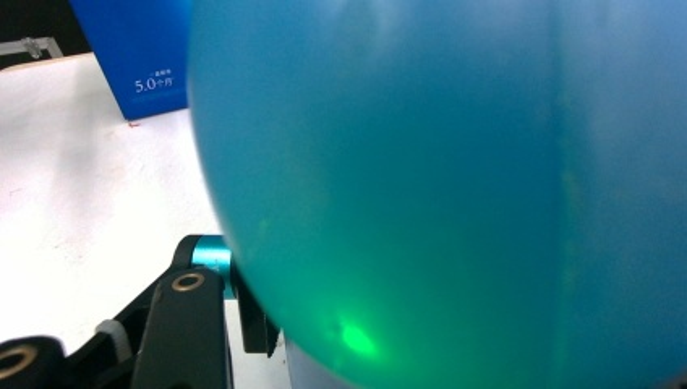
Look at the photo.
Estimate depth: point (x=46, y=260).
=> 0.21 m.
From this vantage point, how far off is point (x=153, y=34)?
=> 0.30 m.
From where the camera stands, is point (x=88, y=91) or point (x=123, y=198) closer?
=> Point (x=123, y=198).
